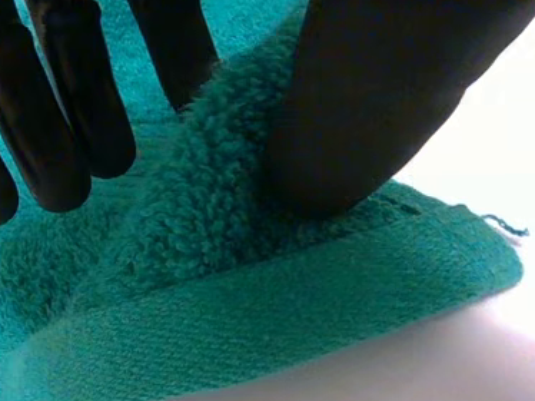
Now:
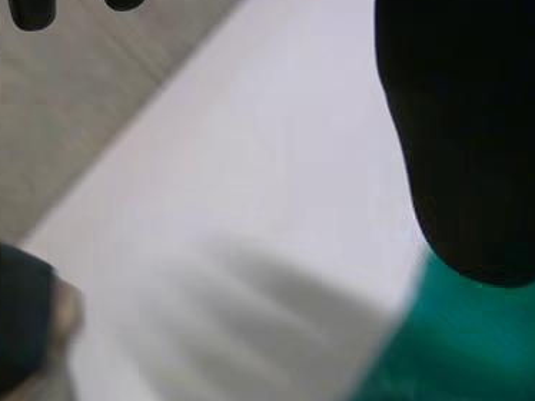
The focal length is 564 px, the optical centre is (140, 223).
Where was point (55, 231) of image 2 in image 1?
out of view
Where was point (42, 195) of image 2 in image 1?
out of view
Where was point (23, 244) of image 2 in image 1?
out of view
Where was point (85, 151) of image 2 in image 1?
out of view
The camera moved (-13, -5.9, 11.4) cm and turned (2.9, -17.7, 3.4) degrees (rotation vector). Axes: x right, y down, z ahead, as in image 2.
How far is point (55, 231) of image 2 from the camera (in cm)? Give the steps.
In image 1: out of view, so can't triangulate
Depth by eye ≈ 58.5 cm
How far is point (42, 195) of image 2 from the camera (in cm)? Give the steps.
In image 1: out of view, so can't triangulate
Depth by eye ≈ 64.1 cm
